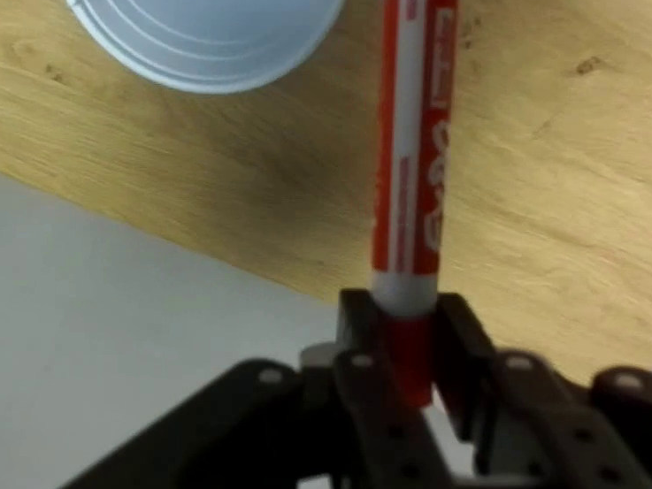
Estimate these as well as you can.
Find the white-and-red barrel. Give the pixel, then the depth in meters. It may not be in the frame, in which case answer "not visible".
(412, 150), 0.15 m
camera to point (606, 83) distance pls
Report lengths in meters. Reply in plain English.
By my estimate, point (606, 83) is 0.38 m from the camera.
